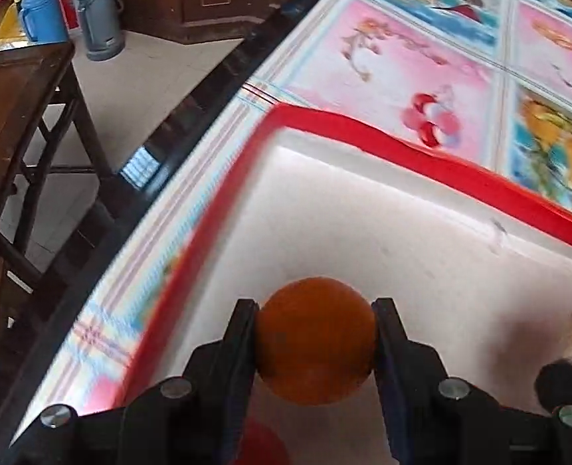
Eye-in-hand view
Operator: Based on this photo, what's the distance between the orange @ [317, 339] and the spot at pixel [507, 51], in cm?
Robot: About 31.0 cm.
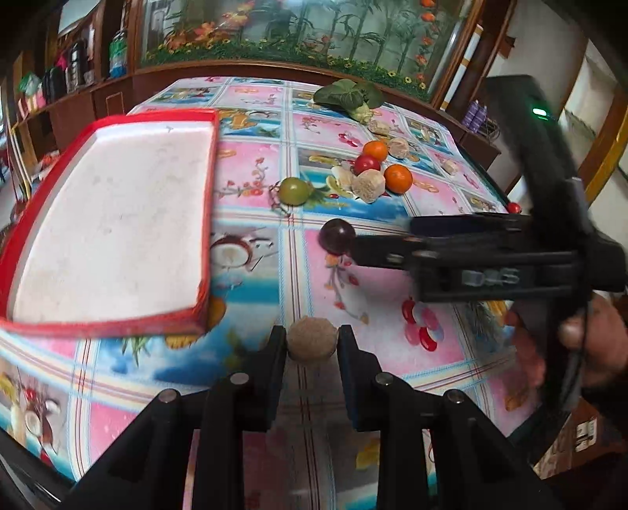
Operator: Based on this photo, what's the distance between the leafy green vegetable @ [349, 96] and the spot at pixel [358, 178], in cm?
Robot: About 27.8 cm.
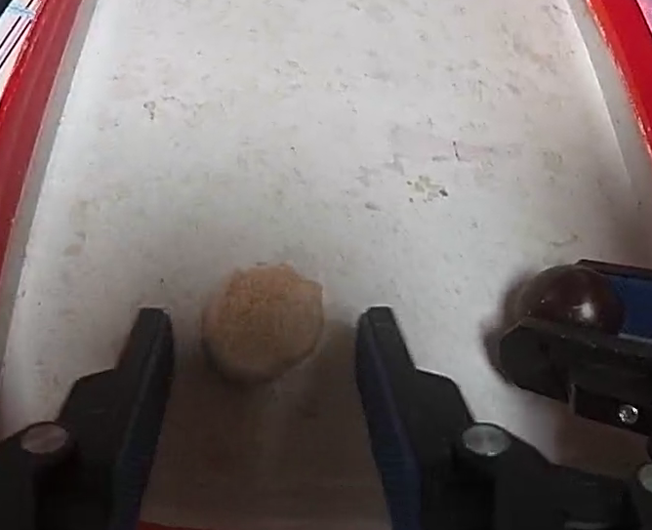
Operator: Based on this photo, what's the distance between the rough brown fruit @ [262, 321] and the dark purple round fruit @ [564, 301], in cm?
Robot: About 7.4 cm.
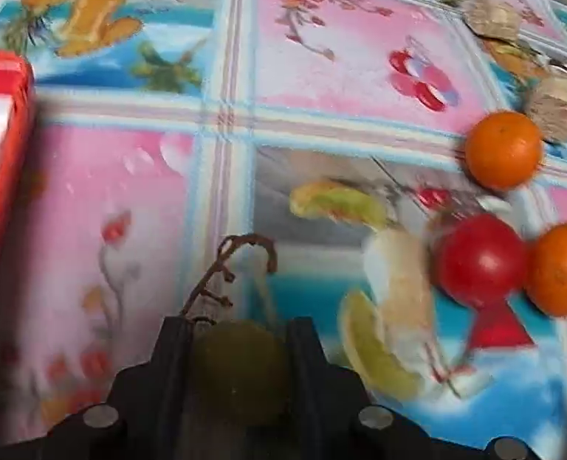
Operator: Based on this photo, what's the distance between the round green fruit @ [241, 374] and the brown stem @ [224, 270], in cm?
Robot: About 4.3 cm.
